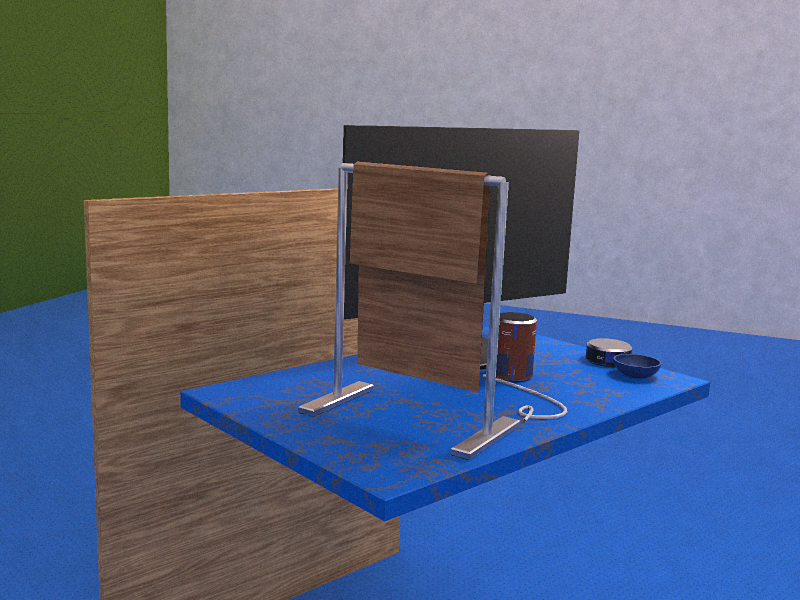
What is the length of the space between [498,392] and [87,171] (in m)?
4.22

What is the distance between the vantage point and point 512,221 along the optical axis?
167.0 centimetres

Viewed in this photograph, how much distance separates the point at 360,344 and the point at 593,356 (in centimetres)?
51.2

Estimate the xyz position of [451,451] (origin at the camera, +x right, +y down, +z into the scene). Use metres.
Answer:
(0.070, 0.207, 1.198)

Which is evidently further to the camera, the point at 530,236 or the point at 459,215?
the point at 530,236

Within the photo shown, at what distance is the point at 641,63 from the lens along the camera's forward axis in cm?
469.7

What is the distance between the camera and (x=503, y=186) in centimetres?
117.1

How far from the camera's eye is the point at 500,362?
1528 mm

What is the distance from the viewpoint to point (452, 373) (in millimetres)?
1288

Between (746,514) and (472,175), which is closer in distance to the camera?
(472,175)

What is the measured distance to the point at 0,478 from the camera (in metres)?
2.65

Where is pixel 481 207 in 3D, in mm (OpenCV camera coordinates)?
(111, -126, 1190)

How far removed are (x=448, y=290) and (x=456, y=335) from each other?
0.219ft

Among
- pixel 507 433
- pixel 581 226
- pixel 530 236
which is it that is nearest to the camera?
pixel 507 433

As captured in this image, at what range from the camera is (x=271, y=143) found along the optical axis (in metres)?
5.54

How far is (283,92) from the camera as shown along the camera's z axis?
544.5 centimetres

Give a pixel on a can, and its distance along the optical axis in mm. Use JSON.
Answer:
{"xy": [516, 346], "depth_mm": 1512}

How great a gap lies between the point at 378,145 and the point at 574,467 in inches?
69.50
